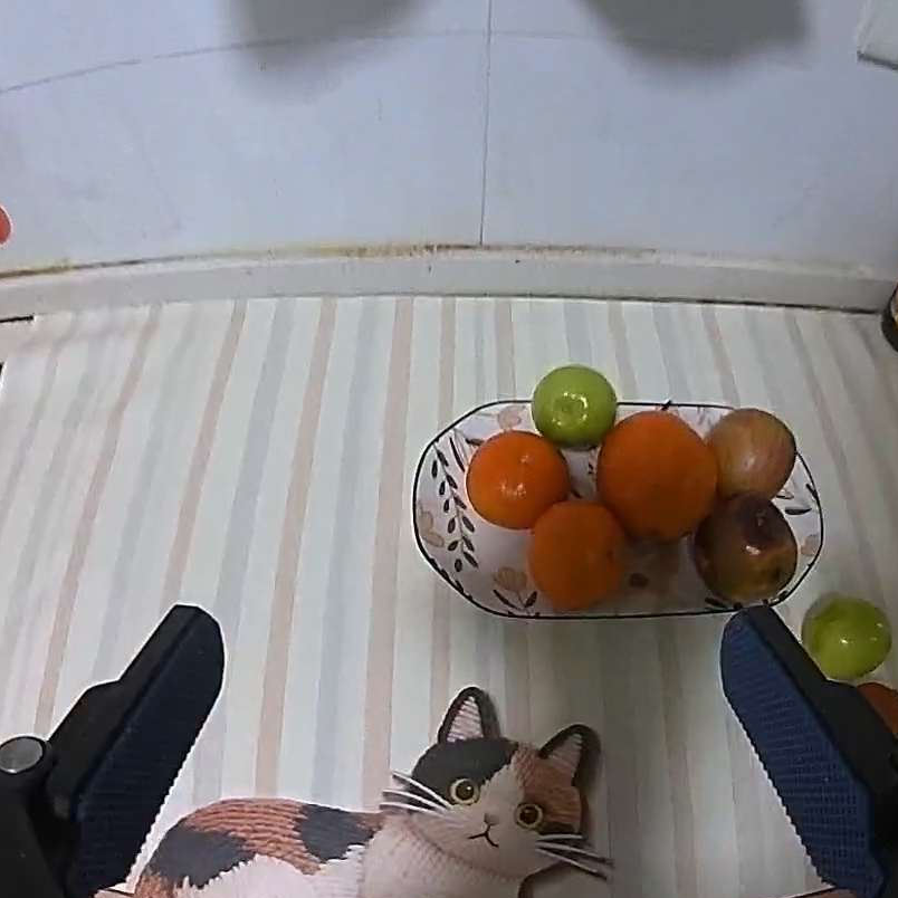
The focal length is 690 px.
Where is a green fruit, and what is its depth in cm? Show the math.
Pixel: (572, 403)
Endpoints: (532, 407), (617, 407)
Size in the image = 617 - 532 = 85 px
Actual size ≈ 5.3 cm
Distance from the camera = focal length · actual size / size in the image = 690 · 5.3 / 85 = 43.0 cm
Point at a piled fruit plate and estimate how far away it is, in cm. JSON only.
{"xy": [684, 509], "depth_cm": 38.6}
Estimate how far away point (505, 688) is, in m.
0.385
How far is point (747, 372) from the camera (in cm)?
53.1
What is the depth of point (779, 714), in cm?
8.6
